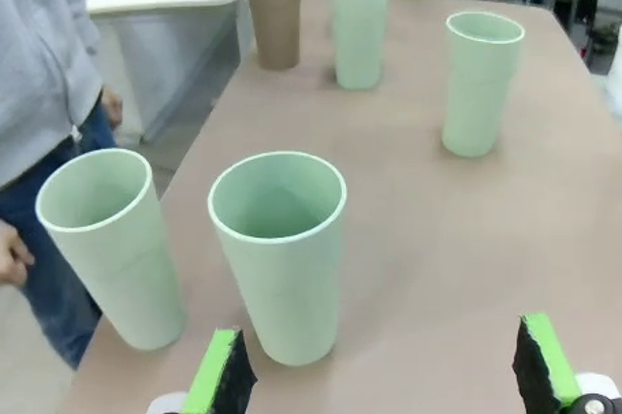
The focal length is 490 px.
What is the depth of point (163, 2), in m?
1.09
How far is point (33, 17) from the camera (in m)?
0.54
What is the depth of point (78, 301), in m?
0.81
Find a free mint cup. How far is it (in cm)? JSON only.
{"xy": [278, 204], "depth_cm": 36.5}
